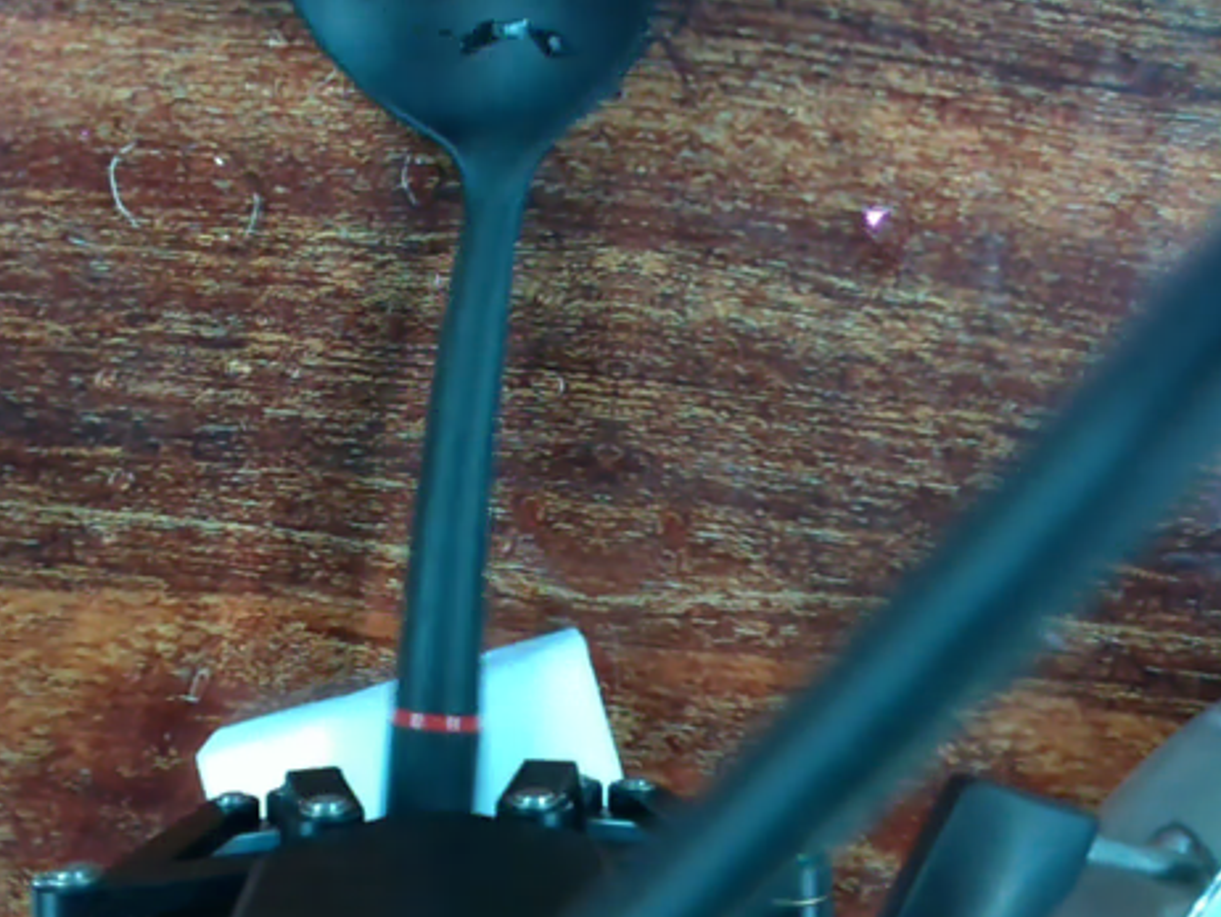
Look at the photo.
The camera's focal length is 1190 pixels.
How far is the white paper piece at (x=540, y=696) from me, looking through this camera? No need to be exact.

approximately 29 cm

